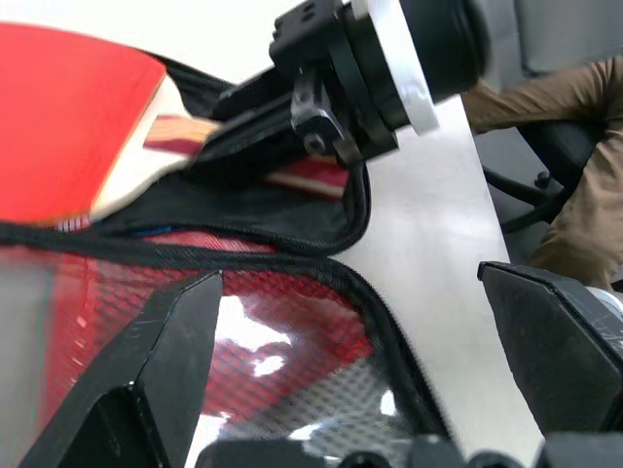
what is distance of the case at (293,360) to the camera The depth is 14.8 centimeters.
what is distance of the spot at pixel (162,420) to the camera The depth is 6.3 centimeters.
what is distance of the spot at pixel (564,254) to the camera The depth is 67.1 centimeters.
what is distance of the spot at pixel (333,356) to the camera The depth is 15.1 centimeters.
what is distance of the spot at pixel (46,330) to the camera The depth is 13.6 centimeters.
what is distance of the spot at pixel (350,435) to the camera The depth is 13.7 centimeters.
